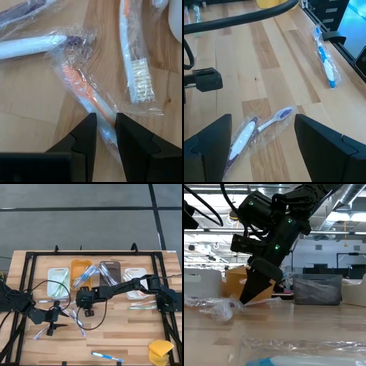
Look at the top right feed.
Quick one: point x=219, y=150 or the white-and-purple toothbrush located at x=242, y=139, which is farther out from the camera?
The white-and-purple toothbrush located at x=242, y=139.
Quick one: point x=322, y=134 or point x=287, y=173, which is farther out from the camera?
Point x=287, y=173.
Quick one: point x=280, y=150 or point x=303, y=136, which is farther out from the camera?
Point x=280, y=150.
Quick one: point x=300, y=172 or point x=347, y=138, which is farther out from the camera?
Point x=300, y=172.
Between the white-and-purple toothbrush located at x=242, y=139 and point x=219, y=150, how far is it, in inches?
6.1 inches.
